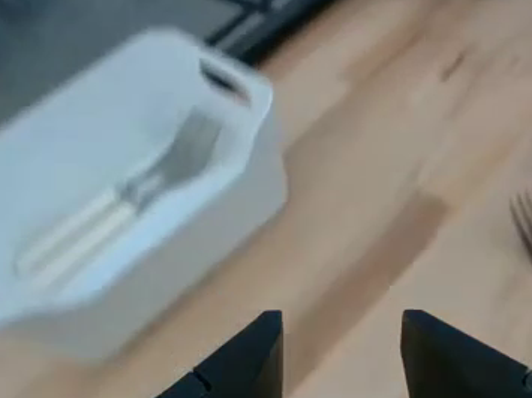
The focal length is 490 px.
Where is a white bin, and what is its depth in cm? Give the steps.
Position in the image: (92, 133)
Endpoints: (45, 98), (177, 296)
Size in the image = sqrt((177 - 45)^2 + (296 - 98)^2) = 238 px
Actual size: about 15.5 cm
Distance = focal length * actual size / size in the image = 490 * 15.5 / 238 = 31.9 cm
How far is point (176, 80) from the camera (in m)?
0.349
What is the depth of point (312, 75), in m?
0.399
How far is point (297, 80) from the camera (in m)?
0.399
